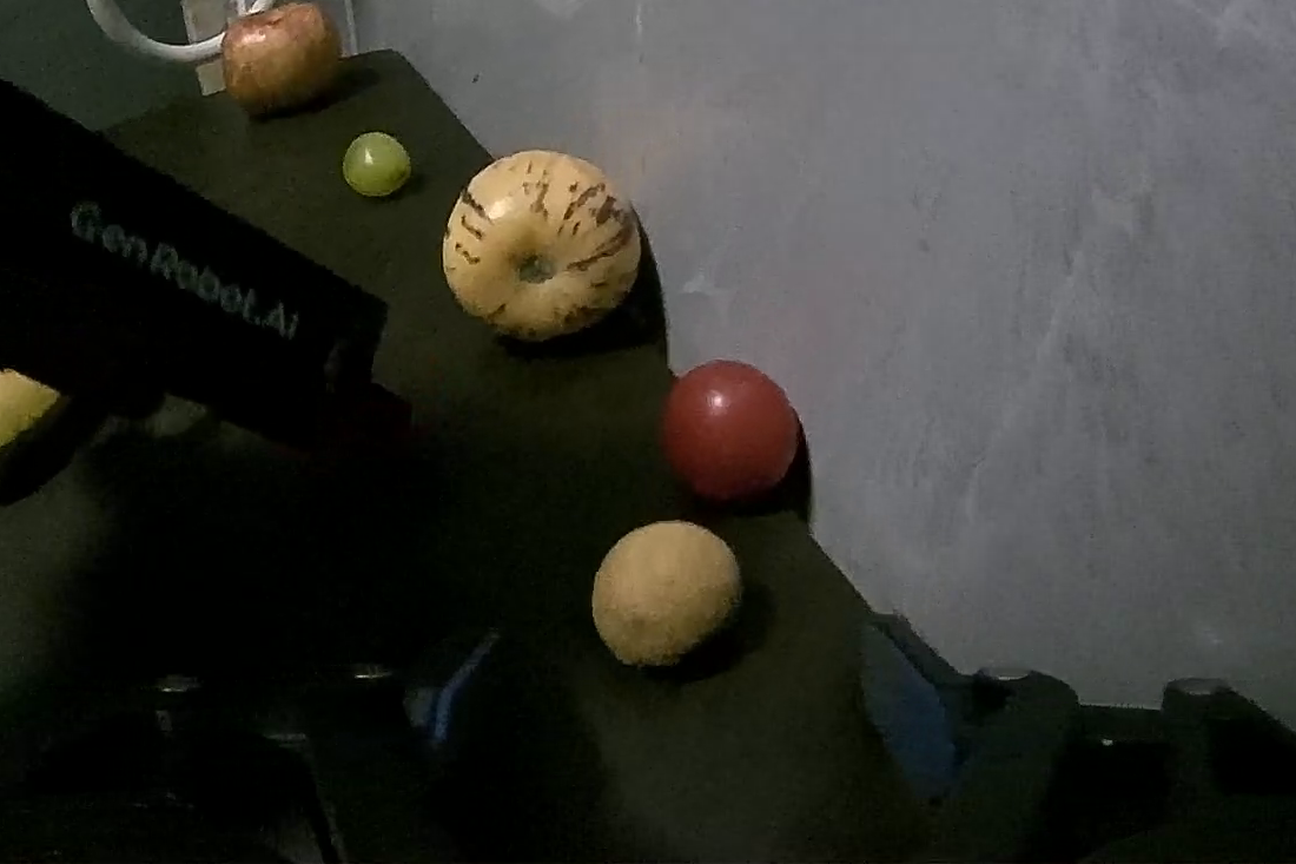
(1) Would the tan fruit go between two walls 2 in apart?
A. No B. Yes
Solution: B
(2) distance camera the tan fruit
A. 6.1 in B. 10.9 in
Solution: A
